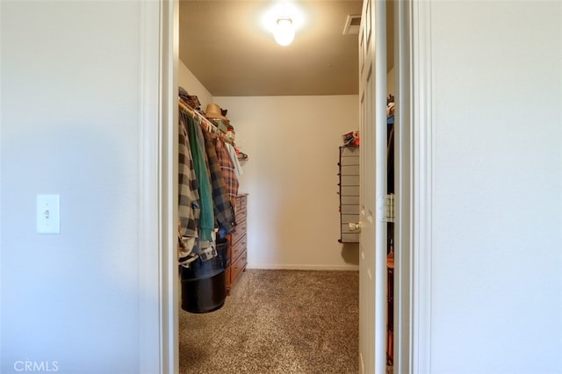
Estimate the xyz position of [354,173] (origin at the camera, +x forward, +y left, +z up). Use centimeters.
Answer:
(291, -85, 16)

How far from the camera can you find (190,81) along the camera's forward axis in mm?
2693

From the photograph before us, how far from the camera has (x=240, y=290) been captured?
8.91ft

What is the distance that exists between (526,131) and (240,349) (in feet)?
6.26

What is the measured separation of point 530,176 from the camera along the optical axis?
0.66 m

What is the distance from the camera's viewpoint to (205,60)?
2.44 meters

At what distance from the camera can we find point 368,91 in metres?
1.07

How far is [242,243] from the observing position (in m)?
3.19

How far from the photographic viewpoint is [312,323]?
6.73ft

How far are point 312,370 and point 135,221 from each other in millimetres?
1460

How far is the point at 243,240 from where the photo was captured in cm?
323

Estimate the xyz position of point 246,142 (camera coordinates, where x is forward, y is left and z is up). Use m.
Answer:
(3.44, 0.47, 0.61)

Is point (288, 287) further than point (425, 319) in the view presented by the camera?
Yes

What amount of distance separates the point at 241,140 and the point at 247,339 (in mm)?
2385

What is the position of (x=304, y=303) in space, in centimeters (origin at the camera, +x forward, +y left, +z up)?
(241, -22, -112)

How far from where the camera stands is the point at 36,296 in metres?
0.70

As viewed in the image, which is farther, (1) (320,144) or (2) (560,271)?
(1) (320,144)

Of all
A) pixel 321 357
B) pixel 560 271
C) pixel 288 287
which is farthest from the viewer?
pixel 288 287

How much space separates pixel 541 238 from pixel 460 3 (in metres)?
0.65

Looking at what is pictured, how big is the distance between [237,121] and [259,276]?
81.5 inches

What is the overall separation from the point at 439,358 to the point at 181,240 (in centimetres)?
123

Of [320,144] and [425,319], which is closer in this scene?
[425,319]

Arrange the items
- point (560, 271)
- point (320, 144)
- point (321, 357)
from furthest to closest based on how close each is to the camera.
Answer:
point (320, 144), point (321, 357), point (560, 271)
